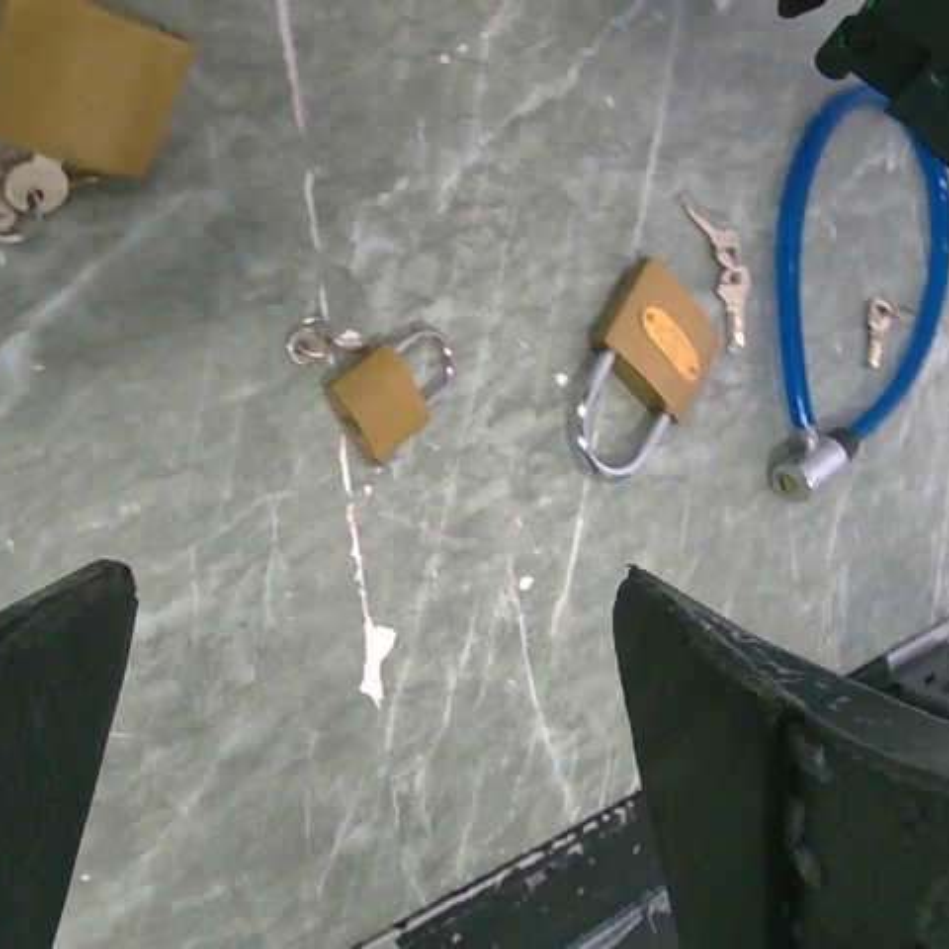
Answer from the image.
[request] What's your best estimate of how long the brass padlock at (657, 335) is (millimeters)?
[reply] Somewhere around 95 millimeters.
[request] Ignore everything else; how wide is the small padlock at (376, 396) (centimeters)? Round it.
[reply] My estimate is 4 centimeters.
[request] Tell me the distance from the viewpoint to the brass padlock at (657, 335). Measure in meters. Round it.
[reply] 0.40 meters.
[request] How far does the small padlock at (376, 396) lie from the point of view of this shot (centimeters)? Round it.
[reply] Estimated at 33 centimeters.
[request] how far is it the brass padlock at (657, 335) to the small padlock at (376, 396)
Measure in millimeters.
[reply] Best guess: 155 millimeters.
